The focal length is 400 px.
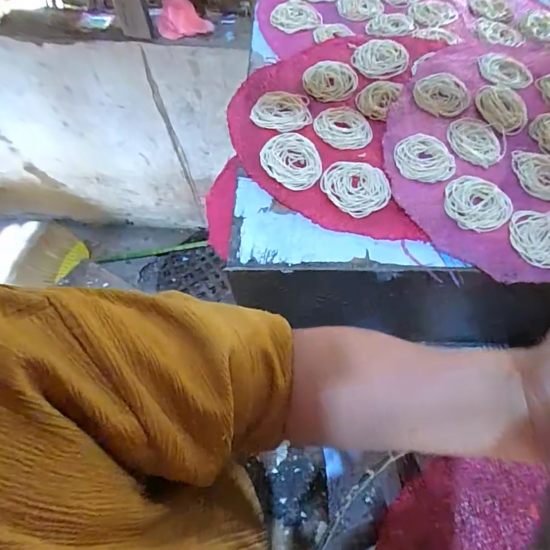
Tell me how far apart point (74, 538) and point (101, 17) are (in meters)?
1.120

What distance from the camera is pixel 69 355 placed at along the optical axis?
197 millimetres

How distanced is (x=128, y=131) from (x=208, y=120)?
23.3cm

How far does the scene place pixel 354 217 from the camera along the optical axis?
1.381ft

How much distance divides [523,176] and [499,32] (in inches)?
11.44

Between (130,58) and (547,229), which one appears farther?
(130,58)

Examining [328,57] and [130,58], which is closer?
[328,57]

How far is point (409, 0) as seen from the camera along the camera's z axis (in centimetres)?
58.2

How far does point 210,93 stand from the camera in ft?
3.400

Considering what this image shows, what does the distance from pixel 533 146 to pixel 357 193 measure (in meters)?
0.236

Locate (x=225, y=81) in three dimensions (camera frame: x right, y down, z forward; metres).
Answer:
(-0.119, -0.497, 0.996)

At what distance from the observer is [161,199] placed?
1.462 metres

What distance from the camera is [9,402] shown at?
17.4cm

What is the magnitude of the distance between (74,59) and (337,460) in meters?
1.045

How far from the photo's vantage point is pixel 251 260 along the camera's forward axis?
40.0cm

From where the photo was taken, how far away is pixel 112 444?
8.02 inches

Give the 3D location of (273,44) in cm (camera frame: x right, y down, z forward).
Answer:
(0.0, -33.8, 56.1)

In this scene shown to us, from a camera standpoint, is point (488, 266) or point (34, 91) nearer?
point (488, 266)

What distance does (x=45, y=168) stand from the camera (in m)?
1.341

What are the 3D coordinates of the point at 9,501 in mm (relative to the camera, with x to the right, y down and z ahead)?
(-100, 86, 171)

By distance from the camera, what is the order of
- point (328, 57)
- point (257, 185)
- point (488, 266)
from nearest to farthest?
point (488, 266) → point (257, 185) → point (328, 57)

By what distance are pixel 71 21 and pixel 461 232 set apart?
1.063 m

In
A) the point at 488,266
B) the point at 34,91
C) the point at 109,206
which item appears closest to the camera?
the point at 488,266
